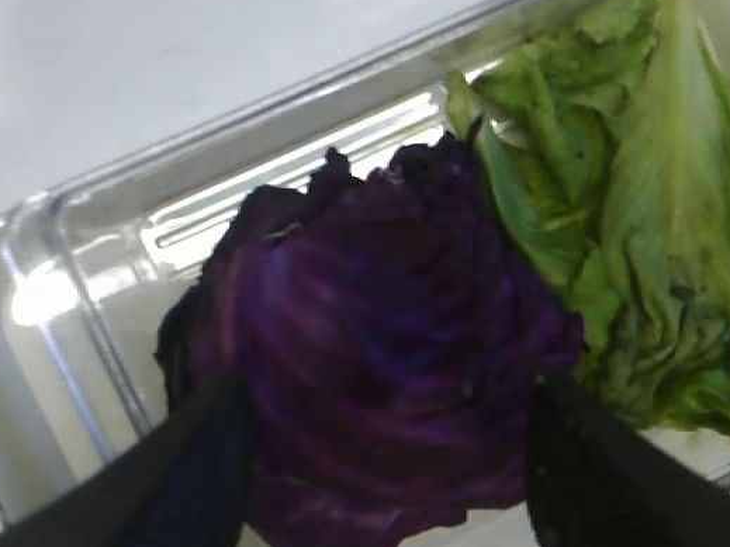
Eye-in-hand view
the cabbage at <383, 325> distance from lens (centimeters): 16.7
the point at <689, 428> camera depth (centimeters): 19.4
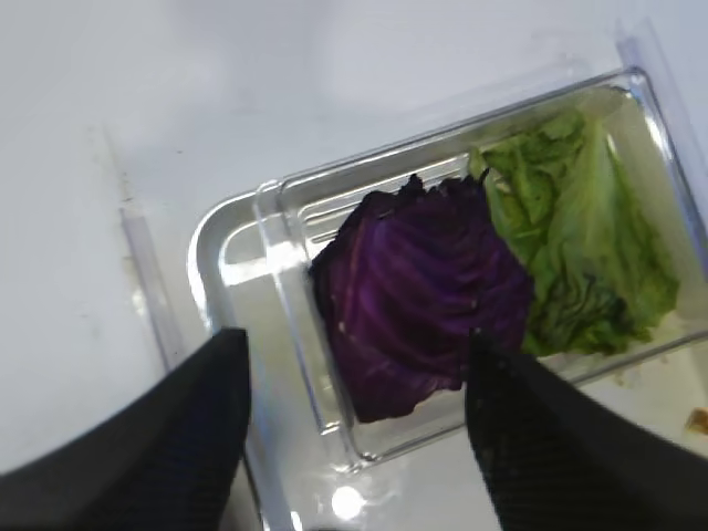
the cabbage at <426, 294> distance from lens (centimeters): 25.3
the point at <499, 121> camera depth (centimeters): 30.5
